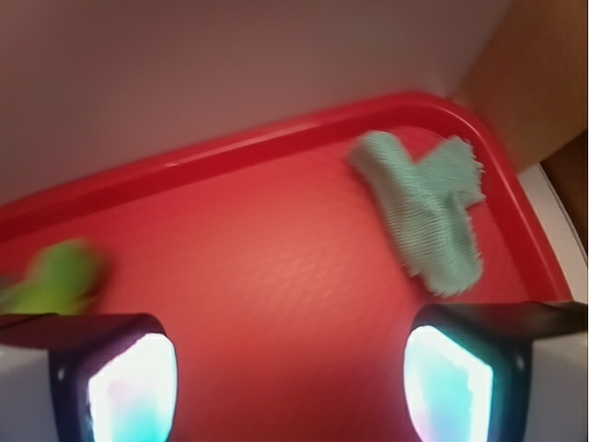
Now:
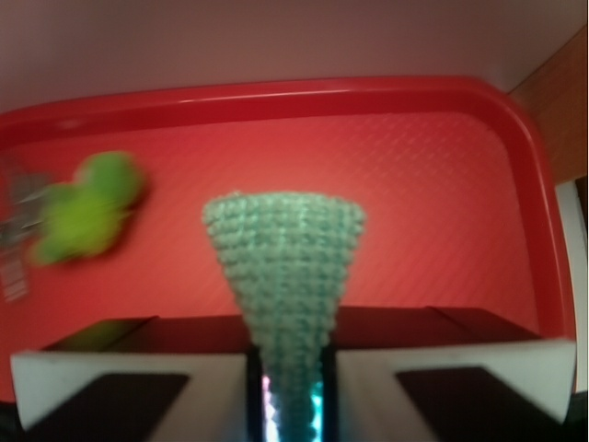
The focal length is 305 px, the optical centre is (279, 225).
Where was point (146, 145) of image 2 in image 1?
[111, 224]
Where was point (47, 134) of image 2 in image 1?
[16, 232]
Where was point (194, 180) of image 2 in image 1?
[161, 248]
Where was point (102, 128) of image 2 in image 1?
[67, 216]
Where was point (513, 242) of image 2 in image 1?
[492, 240]
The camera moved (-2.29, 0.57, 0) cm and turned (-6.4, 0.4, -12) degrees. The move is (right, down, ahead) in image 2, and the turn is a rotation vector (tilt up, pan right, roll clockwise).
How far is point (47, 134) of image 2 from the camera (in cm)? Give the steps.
Match in image 1: (16, 232)
Lens distortion: too large to triangulate
Estimated depth ~ 19.9 cm
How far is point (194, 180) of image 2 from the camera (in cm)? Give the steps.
Match in image 1: (161, 248)
Lens distortion: small
Without the rotation = (161, 248) rotated by (6.4, -0.4, 12) degrees = (160, 189)
Shift in x = 160 - 194 = -34 px
Pixels from centre = 160 - 279 = -119 px
Depth = (focal length * move right - pixels from centre * move ahead) / shift = (305 * (-2.29) - (-119) * 0) / (-34) = (-698.45 - 0) / (-34) = -698.45 / (-34) = 20.5 cm
